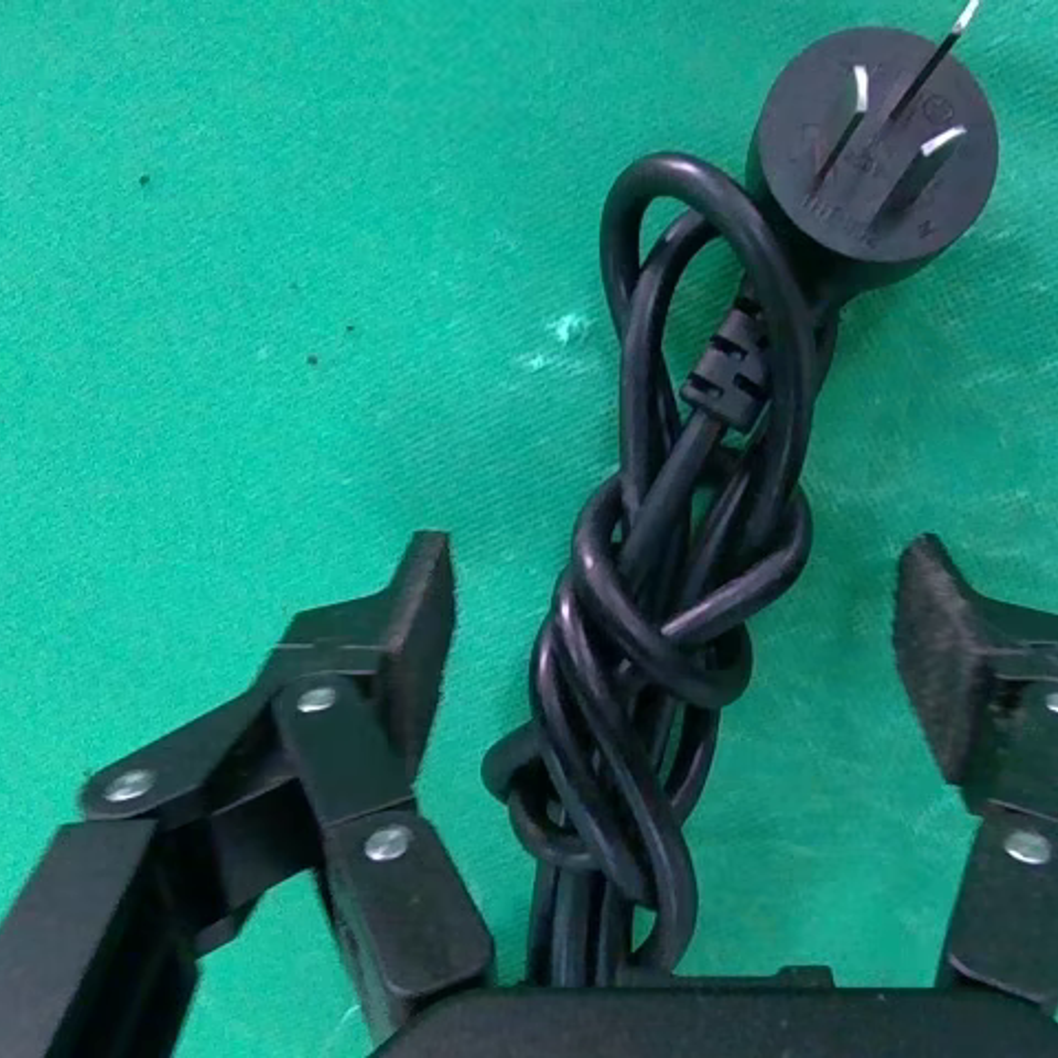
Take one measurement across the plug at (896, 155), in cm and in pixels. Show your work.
Real size: about 3.5 cm
Edge pixels: (751, 190), (997, 132)
Size in pixels = sqrt((997 - 751)^2 + (190 - 132)^2) = 253 px
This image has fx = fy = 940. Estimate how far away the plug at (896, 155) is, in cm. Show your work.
Depth = focal length * real size / size in pixels = 940 * 3.5 / 253 = 13.0 cm
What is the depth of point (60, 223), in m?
0.176
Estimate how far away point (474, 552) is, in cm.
18.0
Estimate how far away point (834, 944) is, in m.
0.186
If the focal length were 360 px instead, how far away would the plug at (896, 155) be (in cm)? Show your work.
Depth = focal length * real size / size in pixels = 360 * 3.5 / 253 = 5.0 cm
